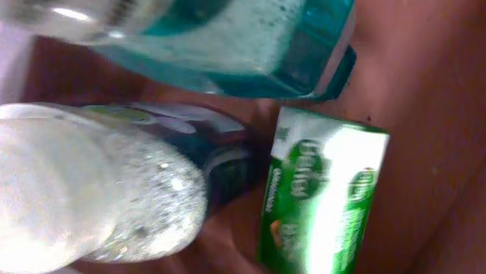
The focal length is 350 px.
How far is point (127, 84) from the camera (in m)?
0.195
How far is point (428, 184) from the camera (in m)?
0.187
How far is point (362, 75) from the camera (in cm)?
18.1
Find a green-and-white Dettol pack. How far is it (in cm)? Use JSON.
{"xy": [328, 150], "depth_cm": 15.3}
